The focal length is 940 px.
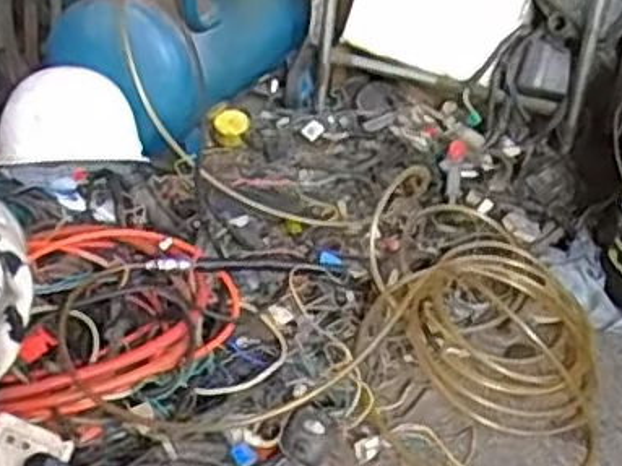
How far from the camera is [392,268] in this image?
4.509 ft

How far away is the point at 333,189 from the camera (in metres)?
1.597

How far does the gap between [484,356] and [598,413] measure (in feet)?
0.556

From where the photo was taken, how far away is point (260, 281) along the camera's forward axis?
1.274 m

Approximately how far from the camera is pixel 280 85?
6.531 ft

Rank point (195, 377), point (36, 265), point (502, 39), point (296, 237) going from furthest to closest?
point (502, 39), point (296, 237), point (36, 265), point (195, 377)

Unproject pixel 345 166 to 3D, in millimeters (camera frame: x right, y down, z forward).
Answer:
(61, -120, 1717)

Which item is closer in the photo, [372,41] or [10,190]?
[10,190]

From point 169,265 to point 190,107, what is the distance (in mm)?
424

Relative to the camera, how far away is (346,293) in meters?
1.308

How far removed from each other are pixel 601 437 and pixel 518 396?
11.4cm

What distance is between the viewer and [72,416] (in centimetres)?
100.9

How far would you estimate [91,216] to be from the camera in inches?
55.22

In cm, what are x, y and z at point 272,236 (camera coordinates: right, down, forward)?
(-5.9, 0.5, 141.1)

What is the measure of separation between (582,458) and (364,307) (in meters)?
0.338

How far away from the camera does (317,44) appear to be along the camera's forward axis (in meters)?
1.983

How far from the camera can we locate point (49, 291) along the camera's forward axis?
1.240 metres

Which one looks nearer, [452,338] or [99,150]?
[452,338]

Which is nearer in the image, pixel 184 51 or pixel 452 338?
pixel 452 338

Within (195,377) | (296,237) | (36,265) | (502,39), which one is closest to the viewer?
(195,377)

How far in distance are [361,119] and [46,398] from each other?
0.990 metres

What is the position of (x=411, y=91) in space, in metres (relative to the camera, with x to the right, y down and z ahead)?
(0.199, -0.279, 1.880)

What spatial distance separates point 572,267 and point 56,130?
0.835m
